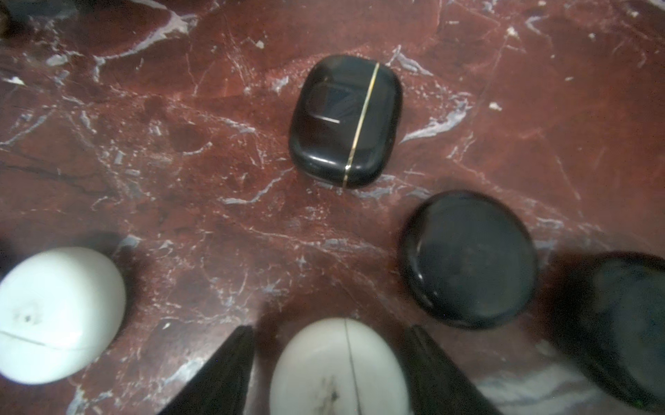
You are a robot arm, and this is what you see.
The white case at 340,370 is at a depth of 77 mm.
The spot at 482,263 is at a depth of 82 mm.
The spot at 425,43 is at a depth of 121 mm.
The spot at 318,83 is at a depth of 99 mm.
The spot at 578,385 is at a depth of 91 mm.
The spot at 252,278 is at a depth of 108 mm.
